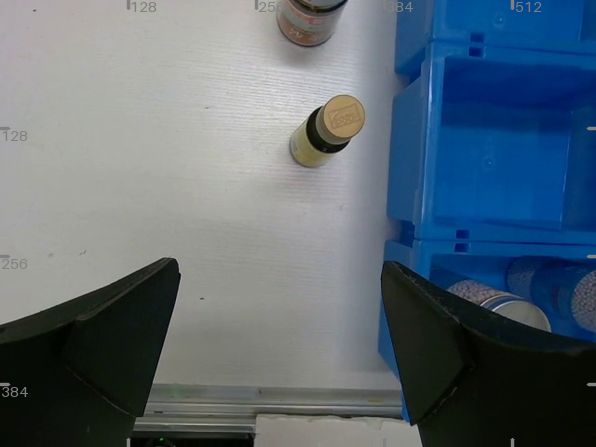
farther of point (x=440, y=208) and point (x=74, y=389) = point (x=440, y=208)
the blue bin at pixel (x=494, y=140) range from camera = 15.6 in
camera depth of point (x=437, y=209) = 15.6 in
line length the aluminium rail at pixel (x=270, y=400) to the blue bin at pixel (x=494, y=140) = 14.9 in
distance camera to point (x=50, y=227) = 14.4 in
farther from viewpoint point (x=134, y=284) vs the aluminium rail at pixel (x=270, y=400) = the aluminium rail at pixel (x=270, y=400)
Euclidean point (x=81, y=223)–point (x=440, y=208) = 14.9 in
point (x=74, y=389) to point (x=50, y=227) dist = 13.7 in
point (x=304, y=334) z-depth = 15.7 in
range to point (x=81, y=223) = 14.5 in
